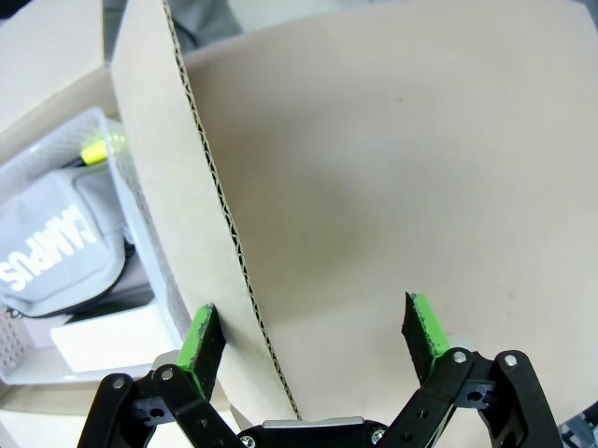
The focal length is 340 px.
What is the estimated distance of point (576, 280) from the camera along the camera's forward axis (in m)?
0.306

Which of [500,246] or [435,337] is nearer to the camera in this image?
[435,337]

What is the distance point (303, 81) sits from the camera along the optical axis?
10.90 inches

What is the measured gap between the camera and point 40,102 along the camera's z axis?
0.176m

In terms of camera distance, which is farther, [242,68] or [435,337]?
[242,68]

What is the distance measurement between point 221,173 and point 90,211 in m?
0.120

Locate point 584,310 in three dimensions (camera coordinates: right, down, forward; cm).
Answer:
(36.2, 10.0, 31.4)

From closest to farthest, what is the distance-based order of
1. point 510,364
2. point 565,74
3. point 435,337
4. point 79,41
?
point 510,364 < point 435,337 < point 79,41 < point 565,74

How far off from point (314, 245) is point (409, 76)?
0.178 m

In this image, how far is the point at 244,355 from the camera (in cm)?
14.4

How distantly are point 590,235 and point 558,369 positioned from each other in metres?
0.182

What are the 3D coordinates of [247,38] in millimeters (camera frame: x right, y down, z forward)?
(-47, -174, 269)

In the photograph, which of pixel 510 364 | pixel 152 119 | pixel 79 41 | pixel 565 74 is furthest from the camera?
pixel 565 74

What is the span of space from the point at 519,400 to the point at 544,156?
310 millimetres

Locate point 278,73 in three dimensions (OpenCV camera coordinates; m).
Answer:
(-0.018, -0.139, 0.276)

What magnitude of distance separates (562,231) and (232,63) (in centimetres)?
38.0

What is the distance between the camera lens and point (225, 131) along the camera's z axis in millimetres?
287

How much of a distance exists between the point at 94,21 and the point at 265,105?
16.1cm

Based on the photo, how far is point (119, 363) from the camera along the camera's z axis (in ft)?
0.810

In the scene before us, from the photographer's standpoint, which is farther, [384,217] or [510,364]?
[384,217]

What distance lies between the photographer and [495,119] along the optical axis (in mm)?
276

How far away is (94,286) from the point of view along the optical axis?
0.239 metres

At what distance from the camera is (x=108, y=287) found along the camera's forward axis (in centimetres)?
23.8
